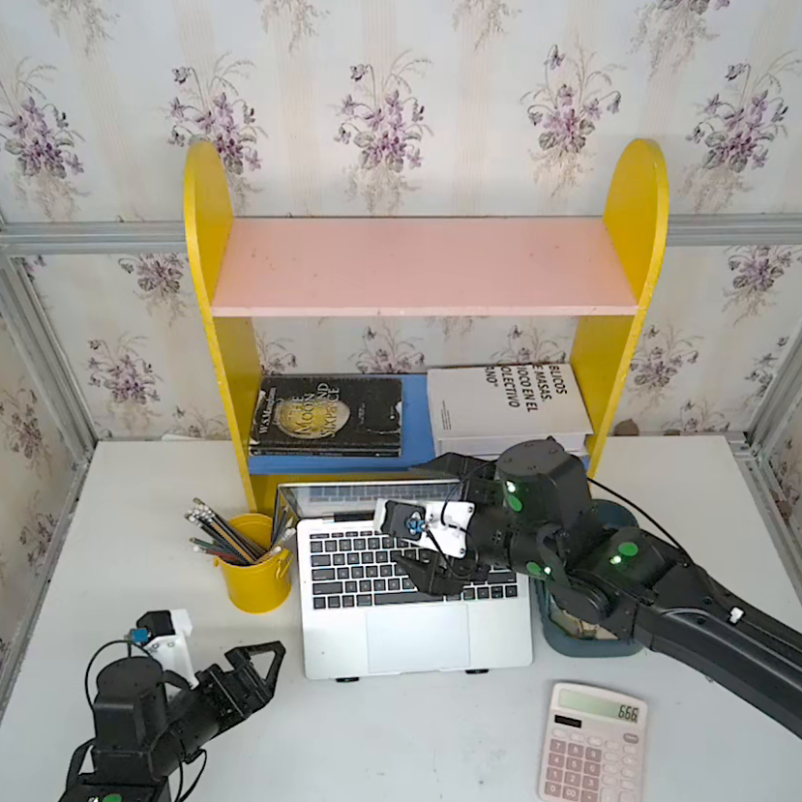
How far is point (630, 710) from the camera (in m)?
0.879
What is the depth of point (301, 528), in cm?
93.1
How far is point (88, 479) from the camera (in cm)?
117.0
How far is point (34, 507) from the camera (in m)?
1.104
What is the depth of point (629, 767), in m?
0.852
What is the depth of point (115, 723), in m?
0.601
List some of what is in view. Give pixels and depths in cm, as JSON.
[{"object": "pink calculator", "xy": [591, 757], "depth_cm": 85.9}, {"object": "pencils bundle in cup", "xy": [217, 538], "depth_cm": 93.8}, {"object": "black book", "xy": [361, 417], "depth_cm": 103.6}, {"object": "black laptop stand", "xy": [345, 679], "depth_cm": 93.0}, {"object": "yellow pencil cup", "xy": [263, 585], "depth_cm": 96.4}]
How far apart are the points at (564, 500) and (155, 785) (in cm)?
43.1
